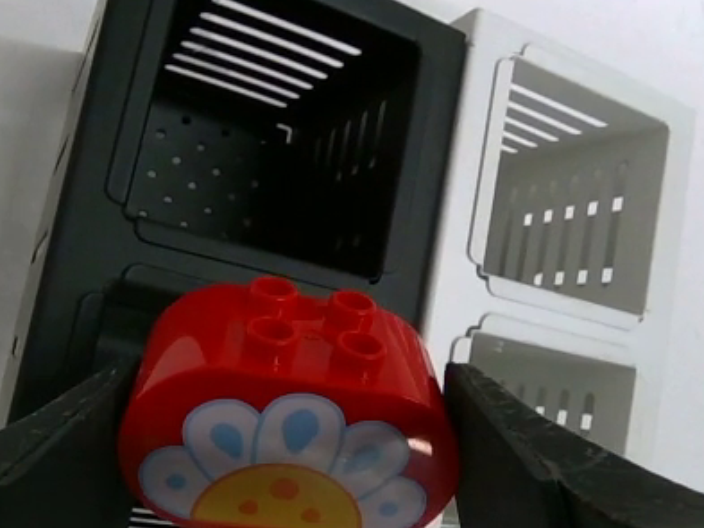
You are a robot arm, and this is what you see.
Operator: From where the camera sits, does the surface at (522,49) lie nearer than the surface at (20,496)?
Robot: No.
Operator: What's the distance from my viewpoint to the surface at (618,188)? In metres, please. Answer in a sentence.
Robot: The depth is 0.283 metres.
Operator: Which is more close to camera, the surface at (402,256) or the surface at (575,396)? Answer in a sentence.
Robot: The surface at (402,256) is in front.
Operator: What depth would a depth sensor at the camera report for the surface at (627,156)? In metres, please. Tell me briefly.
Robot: Approximately 0.281 metres.
